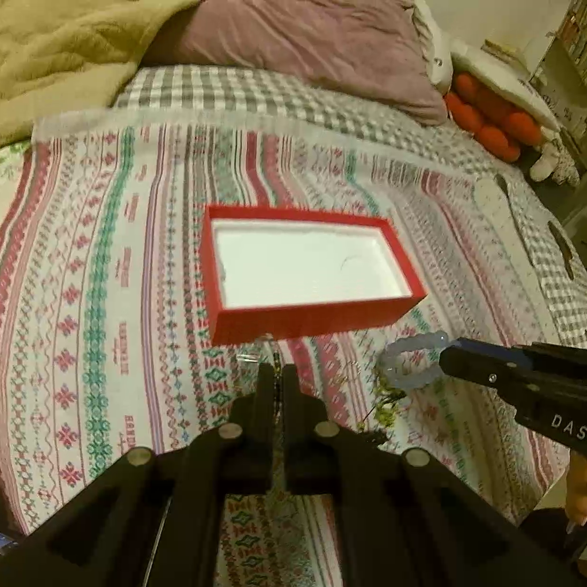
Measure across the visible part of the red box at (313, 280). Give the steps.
Physical size ≈ 10.6 cm
Endpoints: (306, 210), (319, 335)
Size in pixels = √((319 - 306)² + (335 - 210)²) = 126 px
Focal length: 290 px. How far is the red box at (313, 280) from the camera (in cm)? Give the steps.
Depth = focal length · physical size / size in pixels = 290 · 10.6 / 126 = 24.4 cm
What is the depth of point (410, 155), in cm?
43.8
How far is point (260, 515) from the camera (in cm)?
16.0
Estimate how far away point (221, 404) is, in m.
0.197
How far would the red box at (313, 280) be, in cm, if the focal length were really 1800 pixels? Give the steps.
Depth = focal length · physical size / size in pixels = 1800 · 10.6 / 126 = 151.4 cm
